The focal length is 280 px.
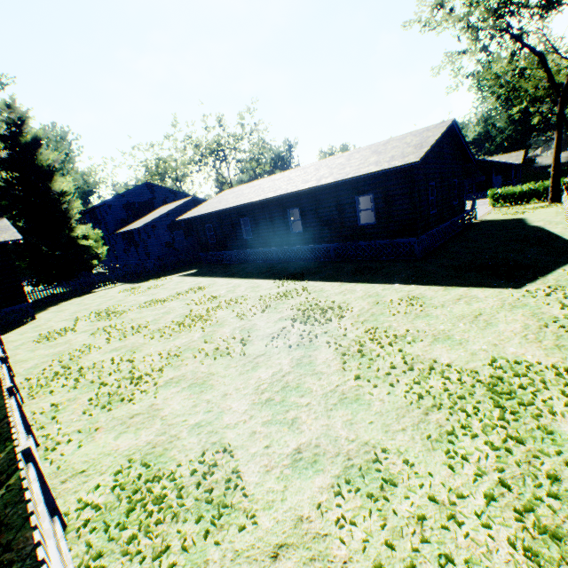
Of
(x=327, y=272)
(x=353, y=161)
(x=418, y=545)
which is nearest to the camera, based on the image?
(x=418, y=545)

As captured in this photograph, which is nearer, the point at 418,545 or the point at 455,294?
the point at 418,545

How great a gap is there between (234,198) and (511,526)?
23276 millimetres

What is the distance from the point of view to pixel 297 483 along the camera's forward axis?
3654 mm

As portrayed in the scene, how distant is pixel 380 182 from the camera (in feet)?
47.1

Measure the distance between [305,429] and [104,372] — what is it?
249 inches

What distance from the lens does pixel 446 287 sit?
31.4 ft

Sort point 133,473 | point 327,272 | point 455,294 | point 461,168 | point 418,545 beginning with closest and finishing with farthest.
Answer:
1. point 418,545
2. point 133,473
3. point 455,294
4. point 327,272
5. point 461,168

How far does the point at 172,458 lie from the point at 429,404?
4.16 m

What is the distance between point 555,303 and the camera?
23.6ft

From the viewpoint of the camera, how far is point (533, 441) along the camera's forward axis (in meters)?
3.61

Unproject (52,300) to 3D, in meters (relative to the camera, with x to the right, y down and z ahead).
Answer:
(-17.18, 1.22, 21.11)

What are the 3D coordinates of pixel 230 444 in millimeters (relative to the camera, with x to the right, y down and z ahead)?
(-838, 2501, 4434)

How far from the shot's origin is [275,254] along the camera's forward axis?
68.4 feet

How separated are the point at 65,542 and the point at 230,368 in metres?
3.96

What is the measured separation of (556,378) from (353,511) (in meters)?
3.97

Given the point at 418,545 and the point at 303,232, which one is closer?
the point at 418,545

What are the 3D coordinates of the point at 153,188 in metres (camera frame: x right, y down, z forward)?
(-17.04, -12.50, 37.22)

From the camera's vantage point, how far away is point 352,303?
9.68 m

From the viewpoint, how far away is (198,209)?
26.1 meters

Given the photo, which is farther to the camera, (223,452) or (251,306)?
(251,306)

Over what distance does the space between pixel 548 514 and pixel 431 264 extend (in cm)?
1112

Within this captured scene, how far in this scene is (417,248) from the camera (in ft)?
46.5
